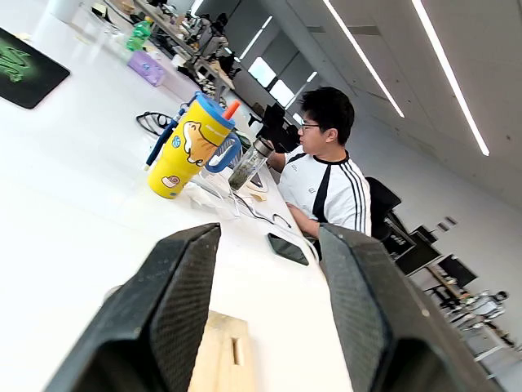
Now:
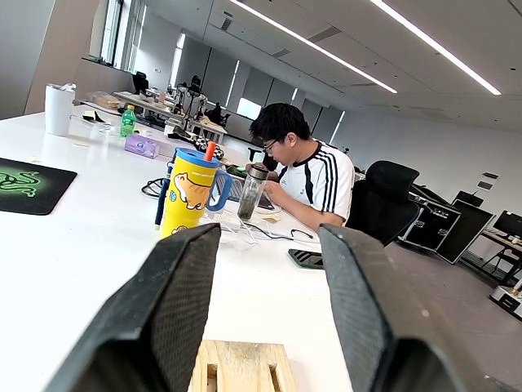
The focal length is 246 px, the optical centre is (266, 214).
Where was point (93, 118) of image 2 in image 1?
[102, 14]
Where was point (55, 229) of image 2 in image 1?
[35, 130]
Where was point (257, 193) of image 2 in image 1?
[254, 168]
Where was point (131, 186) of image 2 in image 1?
[126, 110]
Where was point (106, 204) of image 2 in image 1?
[97, 120]
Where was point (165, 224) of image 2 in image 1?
[157, 168]
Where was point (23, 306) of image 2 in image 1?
out of view
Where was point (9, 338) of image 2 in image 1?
out of view
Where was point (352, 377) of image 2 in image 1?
on the gripper
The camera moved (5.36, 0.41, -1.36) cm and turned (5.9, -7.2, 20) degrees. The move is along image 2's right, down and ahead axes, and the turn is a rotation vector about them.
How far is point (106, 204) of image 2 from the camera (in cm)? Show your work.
In image 1: (97, 120)
Lens distortion: small
Corrected for the turn = (97, 120) rotated by (-5.9, 7.2, -20) degrees = (126, 205)
Shift in x = 126 - 106 = 20 px
Pixels from centre = 126 - 266 = -140 px
Depth = (focal length · move right - pixels from centre · move ahead) / shift = (246 · 5.36 - (-140) · (-1.36)) / 20 = (1318.56 - 190.4) / 20 = 1128.16 / 20 = 56.4 cm
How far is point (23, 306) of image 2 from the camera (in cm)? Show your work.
In image 1: out of view, so can't triangulate
Depth by eye ≈ 29.6 cm
